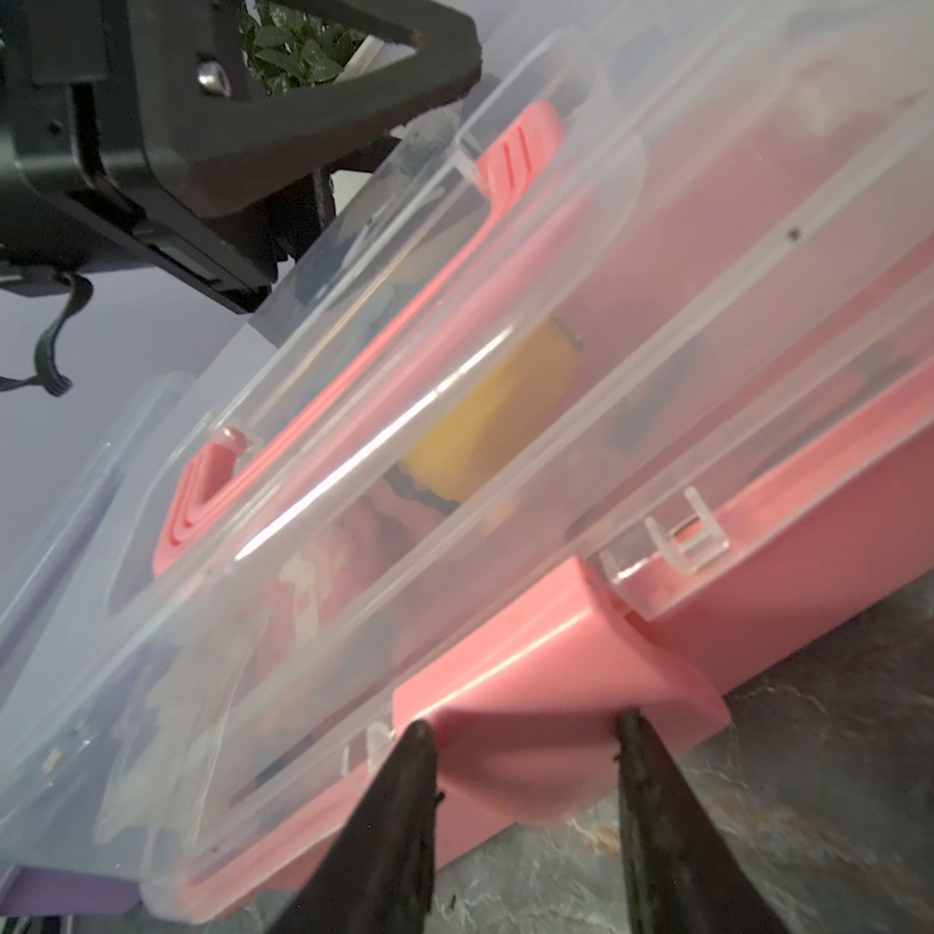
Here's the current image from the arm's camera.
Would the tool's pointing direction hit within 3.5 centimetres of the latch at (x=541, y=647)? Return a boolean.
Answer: True
